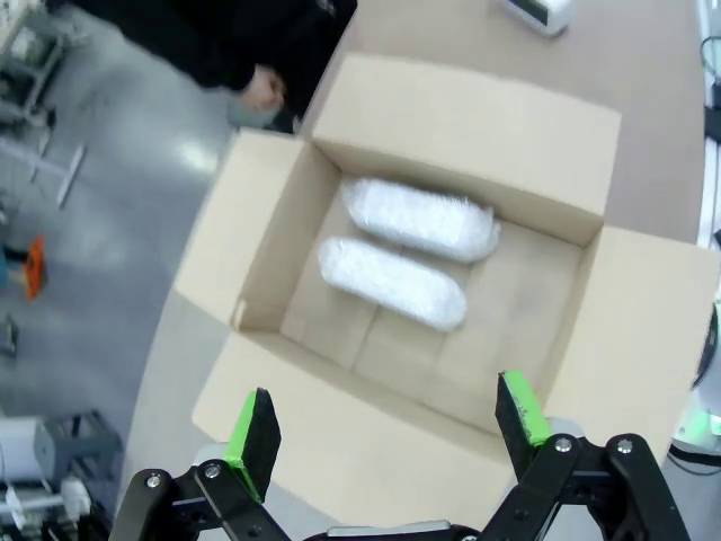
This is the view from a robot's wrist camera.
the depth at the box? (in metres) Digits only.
0.404
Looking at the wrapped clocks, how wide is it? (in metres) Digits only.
0.059
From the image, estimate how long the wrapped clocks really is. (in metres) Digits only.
0.183
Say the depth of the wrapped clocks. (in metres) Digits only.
0.439
